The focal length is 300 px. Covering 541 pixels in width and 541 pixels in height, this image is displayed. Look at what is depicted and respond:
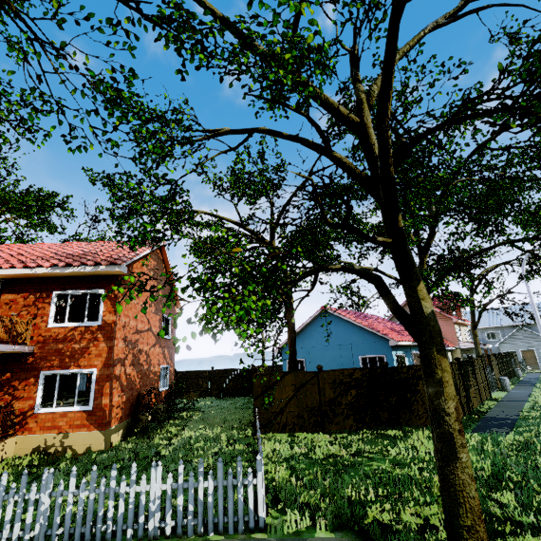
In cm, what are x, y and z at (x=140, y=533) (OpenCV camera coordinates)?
(-234, 474, 543)

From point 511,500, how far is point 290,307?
39.1 feet

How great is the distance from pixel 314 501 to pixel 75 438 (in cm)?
869

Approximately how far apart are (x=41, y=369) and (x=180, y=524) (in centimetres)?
881

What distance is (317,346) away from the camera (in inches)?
1014

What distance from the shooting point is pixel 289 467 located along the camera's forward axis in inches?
332

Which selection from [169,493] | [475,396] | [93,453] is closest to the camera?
[169,493]

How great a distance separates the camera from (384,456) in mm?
9198

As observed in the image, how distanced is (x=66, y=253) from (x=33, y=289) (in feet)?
8.27

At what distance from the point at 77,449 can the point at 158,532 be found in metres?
6.90

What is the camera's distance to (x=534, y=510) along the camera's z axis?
5821 mm

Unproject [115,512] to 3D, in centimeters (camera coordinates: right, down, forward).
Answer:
(-329, 510, 636)

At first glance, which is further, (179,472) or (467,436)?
(467,436)

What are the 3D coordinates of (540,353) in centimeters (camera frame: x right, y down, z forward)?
(3672, 1133, 4274)

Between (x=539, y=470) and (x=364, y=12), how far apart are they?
12.2 m

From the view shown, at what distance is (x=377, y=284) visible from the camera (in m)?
6.93

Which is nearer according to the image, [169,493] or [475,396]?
[169,493]

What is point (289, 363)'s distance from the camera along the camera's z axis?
16.6 m

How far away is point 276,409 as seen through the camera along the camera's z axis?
41.8 feet

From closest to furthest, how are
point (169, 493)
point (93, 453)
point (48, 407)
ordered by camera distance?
point (169, 493) < point (93, 453) < point (48, 407)

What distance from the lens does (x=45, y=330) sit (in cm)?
1137

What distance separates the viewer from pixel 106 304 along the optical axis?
38.7 ft

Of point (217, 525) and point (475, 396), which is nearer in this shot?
point (217, 525)
